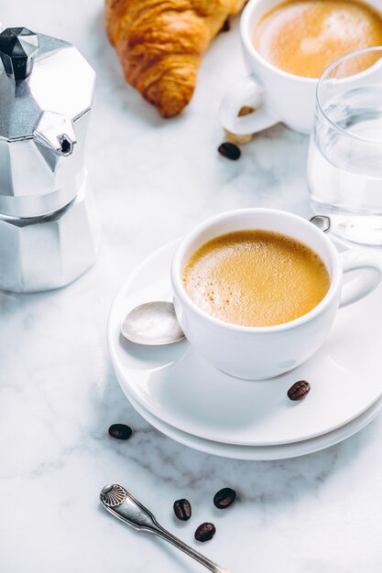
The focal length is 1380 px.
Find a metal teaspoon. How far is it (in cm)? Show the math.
Pixel: (146, 521)
Edges: (101, 491), (228, 572)
Apparent span = √((228 − 101)² + (572 − 491)²) = 151 px
Physical span ≈ 6.7 cm
Distance from the camera = focal length × physical span / apparent span = 1380 × 6.7 / 151 = 61.2 cm
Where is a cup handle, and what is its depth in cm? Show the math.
Pixel: (240, 100)
Edges: (239, 80), (251, 133)
Apparent span = √((251 − 239)² + (133 − 80)²) = 54 px
Physical span ≈ 2.9 cm
Distance from the camera = focal length × physical span / apparent span = 1380 × 2.9 / 54 = 74.1 cm
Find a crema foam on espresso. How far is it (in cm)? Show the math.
Pixel: (255, 277)
Edges: (183, 275), (328, 281)
Apparent span = √((328 − 183)² + (281 − 275)²) = 145 px
Physical span ≈ 6.6 cm
Distance from the camera = focal length × physical span / apparent span = 1380 × 6.6 / 145 = 62.8 cm
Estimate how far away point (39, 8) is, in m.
0.84
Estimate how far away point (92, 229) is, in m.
0.70
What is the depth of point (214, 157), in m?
0.76
